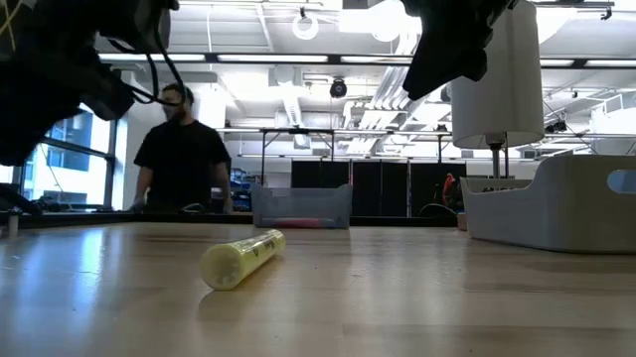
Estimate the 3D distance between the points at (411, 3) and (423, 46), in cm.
7.9
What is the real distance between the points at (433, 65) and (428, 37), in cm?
3.1
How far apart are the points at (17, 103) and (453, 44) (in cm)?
41.9
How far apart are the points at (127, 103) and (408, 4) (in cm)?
35.8
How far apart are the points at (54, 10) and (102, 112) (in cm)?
11.3
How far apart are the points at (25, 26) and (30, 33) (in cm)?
2.1
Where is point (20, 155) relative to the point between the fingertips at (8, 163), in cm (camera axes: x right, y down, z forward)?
2.1, -0.7, -1.0
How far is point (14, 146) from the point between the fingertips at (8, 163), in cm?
2.9
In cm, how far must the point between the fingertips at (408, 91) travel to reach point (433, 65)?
4.1
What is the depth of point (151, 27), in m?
0.347
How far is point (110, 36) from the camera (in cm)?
35.2
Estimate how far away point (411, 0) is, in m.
0.376
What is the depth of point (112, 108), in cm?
37.8
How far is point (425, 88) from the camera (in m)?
0.372
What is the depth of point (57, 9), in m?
0.333
